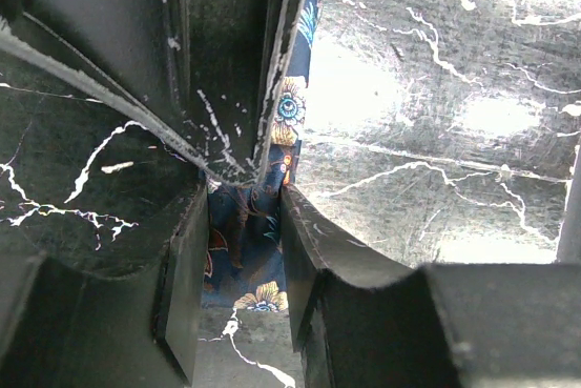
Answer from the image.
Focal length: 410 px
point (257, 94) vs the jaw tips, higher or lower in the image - higher
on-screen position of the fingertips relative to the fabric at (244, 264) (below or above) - above
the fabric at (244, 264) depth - 15.2 cm
